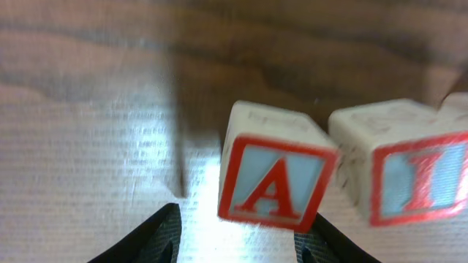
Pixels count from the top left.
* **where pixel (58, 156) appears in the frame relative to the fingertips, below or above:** above
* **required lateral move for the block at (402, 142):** right
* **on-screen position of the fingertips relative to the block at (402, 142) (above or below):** below
